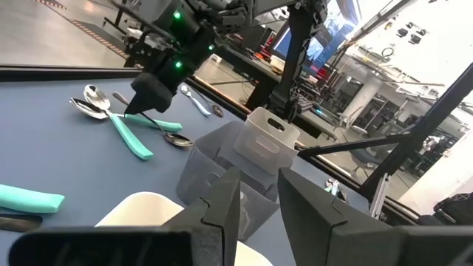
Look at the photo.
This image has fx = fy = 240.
Prompt: What's the horizontal offset of the pale teal handle at [138, 148] from the tool tip in this view (centimeters)? Count right as positive.
Response: -16.0

Prompt: left or right for the silver spoon at [174, 139]
Response: left

Prompt: tcp to the silver spoon at [174, 139] along the approach axis, how far
In centimeters, please.
Response: 32.0

